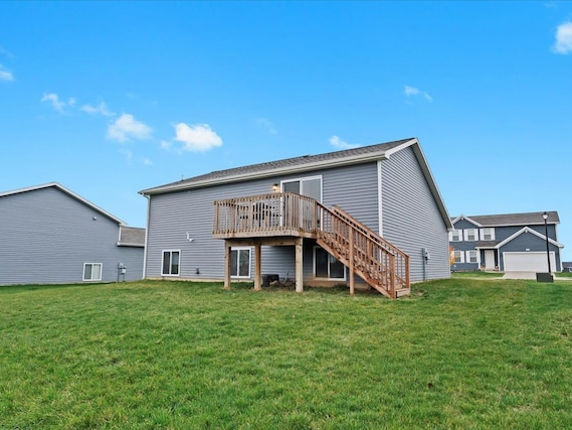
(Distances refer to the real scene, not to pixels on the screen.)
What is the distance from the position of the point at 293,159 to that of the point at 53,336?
38.9ft

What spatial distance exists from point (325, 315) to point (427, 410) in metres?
4.00

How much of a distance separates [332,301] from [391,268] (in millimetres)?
2024

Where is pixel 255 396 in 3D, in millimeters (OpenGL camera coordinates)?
(-311, -1890, -3763)

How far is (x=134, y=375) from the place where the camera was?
4609mm

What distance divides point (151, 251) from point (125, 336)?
42.2ft

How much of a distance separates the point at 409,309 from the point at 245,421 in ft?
18.1

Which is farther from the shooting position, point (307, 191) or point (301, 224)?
point (307, 191)

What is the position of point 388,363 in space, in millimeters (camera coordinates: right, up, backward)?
(1316, -1891, -4546)

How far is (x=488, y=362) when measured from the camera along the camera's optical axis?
4489 millimetres

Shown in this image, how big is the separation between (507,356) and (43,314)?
9498 millimetres

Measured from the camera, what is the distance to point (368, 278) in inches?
398

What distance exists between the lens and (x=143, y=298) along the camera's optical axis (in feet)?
33.3

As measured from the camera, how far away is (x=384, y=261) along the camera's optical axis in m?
11.2

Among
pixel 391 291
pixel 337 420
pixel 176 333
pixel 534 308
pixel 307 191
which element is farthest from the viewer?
pixel 307 191

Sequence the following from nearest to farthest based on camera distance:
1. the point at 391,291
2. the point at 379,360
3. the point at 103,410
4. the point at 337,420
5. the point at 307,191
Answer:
the point at 337,420 < the point at 103,410 < the point at 379,360 < the point at 391,291 < the point at 307,191

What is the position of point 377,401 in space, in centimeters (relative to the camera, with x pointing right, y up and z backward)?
(90, -182, -349)

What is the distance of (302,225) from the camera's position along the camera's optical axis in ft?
36.1

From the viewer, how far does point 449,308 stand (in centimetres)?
779

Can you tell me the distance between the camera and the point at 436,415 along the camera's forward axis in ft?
10.4

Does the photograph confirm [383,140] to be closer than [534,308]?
No

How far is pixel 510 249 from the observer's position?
33.4 m

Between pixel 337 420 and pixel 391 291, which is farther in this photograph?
pixel 391 291
